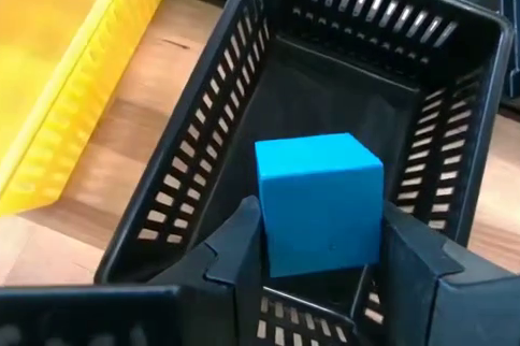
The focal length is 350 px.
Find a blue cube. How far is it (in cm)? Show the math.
Location: (319, 201)
Opposite edges: (261, 210), (383, 198)
Apparent size = sqrt((383 - 261)**2 + (210 - 198)**2) = 123 px
Physical size ~ 3.0 cm
Distance from the camera = focal length * physical size / apparent size = 350 * 3.0 / 123 = 8.5 cm
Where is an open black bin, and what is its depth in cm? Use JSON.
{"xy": [256, 88], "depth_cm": 18.4}
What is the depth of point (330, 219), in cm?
8.3
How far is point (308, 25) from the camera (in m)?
0.178
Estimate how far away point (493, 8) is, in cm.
19.2
